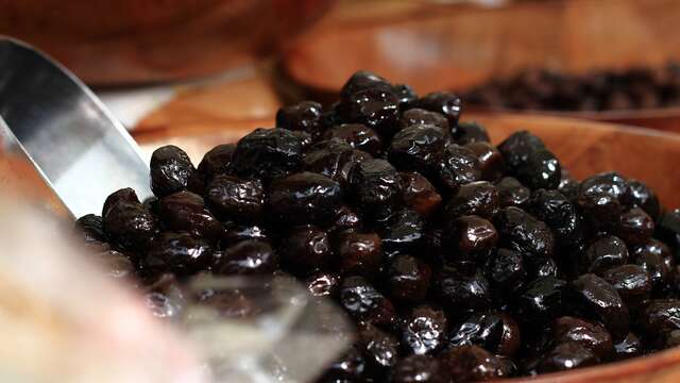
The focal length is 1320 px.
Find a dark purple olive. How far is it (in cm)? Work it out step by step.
Position in the image: (304, 199)
Opposite edges: (269, 202), (341, 195)
Size in the image = √((341 - 269)² + (202 - 195)²) = 72 px
Real size ≈ 2.3 cm
Distance from the camera = focal length · real size / size in the image = 1320 · 2.3 / 72 = 42.2 cm
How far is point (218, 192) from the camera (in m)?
0.427
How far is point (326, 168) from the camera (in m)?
0.433
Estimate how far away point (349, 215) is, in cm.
43.0
